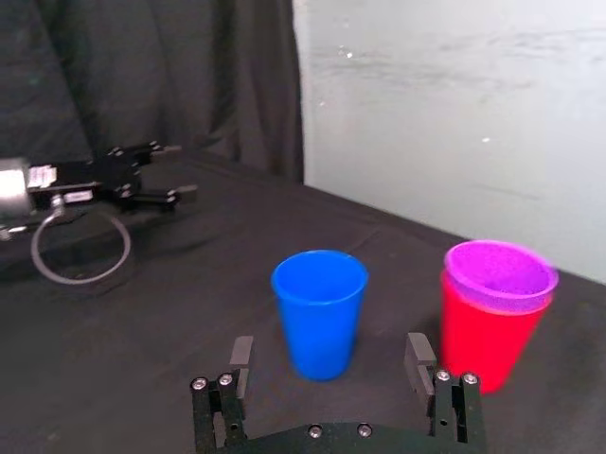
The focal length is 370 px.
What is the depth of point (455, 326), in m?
0.245
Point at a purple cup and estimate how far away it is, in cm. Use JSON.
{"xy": [499, 274], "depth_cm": 26.9}
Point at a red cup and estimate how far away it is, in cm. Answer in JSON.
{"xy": [488, 339], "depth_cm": 23.1}
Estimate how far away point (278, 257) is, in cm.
43.2
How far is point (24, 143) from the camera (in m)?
0.679
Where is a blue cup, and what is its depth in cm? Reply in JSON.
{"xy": [319, 313], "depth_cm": 23.5}
